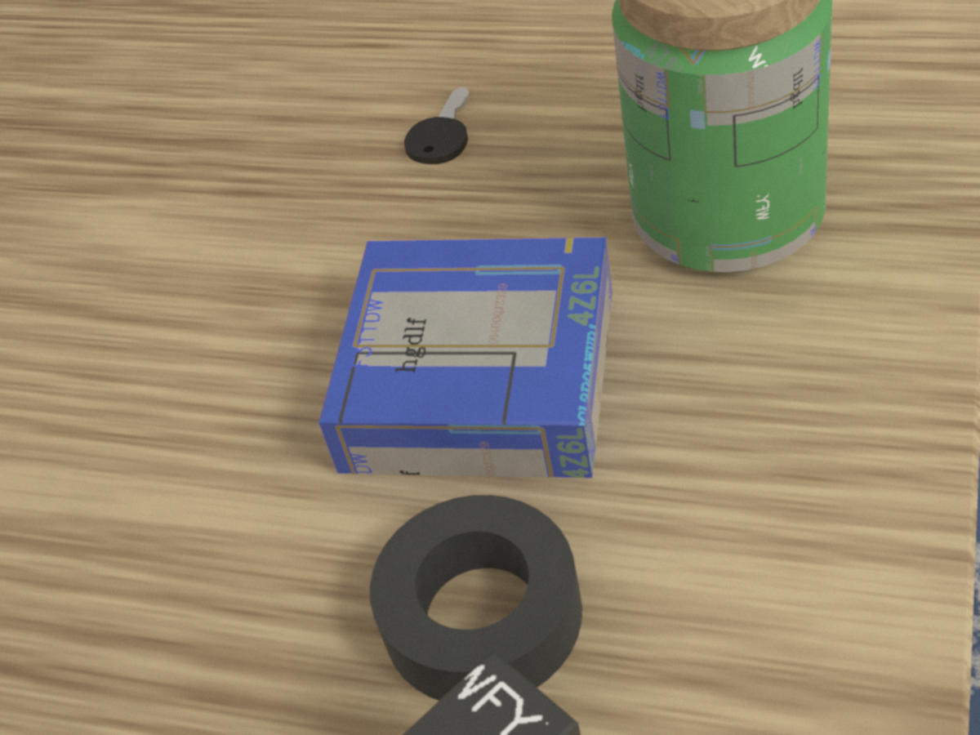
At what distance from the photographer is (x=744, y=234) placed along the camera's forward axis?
46.8 cm

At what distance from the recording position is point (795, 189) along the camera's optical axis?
0.46 m

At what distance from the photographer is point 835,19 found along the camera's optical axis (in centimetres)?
57.1

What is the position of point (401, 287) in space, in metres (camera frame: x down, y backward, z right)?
(-0.026, -0.469, -0.029)

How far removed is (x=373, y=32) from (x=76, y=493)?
24.8 centimetres

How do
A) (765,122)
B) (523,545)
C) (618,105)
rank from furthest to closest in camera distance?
(618,105) → (765,122) → (523,545)

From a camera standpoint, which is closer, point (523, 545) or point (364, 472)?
point (523, 545)

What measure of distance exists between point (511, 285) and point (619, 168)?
0.09 m

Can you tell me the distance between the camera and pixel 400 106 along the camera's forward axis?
0.58 metres

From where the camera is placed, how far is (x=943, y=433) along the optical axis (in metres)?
0.43

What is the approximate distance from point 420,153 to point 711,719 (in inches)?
10.08

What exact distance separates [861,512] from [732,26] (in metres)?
0.14

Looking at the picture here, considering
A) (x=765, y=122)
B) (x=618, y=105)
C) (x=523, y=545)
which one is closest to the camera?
(x=523, y=545)

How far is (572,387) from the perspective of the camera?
0.43m

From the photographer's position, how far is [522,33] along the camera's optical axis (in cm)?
59.6

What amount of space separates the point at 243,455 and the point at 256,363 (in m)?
0.04

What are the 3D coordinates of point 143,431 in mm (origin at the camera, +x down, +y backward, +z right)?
(21, -481, -115)

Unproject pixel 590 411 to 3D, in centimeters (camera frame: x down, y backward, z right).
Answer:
(1.3, -43.5, 3.0)

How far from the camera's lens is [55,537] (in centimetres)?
45.6

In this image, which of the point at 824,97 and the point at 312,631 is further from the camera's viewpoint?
the point at 824,97

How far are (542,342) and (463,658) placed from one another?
0.11 metres

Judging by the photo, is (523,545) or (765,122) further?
(765,122)

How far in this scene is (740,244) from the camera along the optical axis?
471mm
